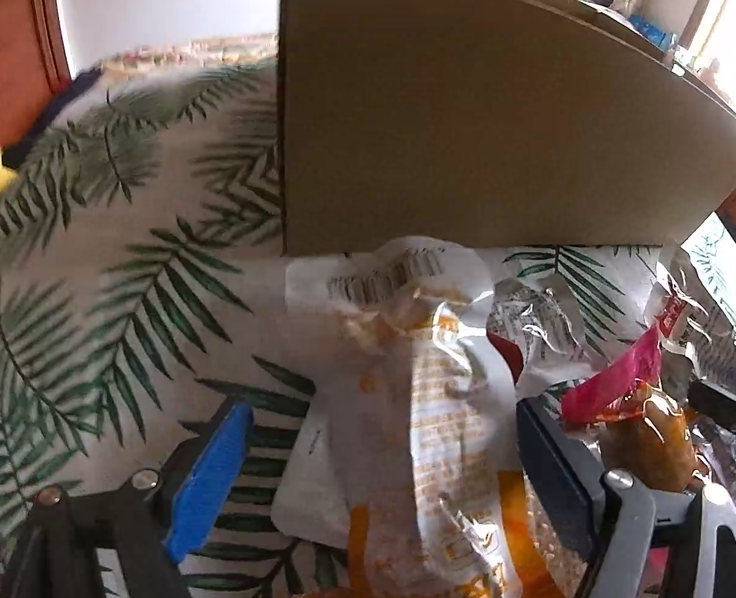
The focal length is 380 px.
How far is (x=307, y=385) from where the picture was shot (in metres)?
0.135

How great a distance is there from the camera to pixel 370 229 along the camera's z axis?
0.159 m

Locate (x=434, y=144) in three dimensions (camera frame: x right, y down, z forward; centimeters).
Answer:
(2.3, -5.4, 12.2)

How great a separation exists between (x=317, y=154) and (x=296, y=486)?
110mm

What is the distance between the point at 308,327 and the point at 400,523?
6.7 centimetres

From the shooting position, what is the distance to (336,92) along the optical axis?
0.323 ft

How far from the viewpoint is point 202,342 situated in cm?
13.8

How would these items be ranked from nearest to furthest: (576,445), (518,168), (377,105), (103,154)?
(576,445) < (377,105) < (518,168) < (103,154)

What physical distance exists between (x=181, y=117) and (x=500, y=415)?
0.268 metres

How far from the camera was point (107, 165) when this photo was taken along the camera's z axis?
18.7cm

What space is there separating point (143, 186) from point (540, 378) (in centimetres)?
22.4

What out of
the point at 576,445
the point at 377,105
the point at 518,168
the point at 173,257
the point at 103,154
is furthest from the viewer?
the point at 103,154

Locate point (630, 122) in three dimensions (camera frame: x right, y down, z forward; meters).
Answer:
(0.109, -0.075, 0.115)

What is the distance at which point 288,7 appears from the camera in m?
0.073

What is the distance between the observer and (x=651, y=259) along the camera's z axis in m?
0.212

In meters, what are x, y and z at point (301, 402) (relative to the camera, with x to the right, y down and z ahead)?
(-0.025, 0.037, 0.131)

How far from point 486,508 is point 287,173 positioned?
0.125 m

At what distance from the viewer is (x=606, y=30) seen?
0.244m

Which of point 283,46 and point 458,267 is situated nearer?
point 283,46

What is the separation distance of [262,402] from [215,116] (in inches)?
7.98

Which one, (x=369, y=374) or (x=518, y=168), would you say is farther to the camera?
(x=518, y=168)

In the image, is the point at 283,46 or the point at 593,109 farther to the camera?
the point at 593,109

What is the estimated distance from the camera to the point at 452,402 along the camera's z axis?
0.100 m
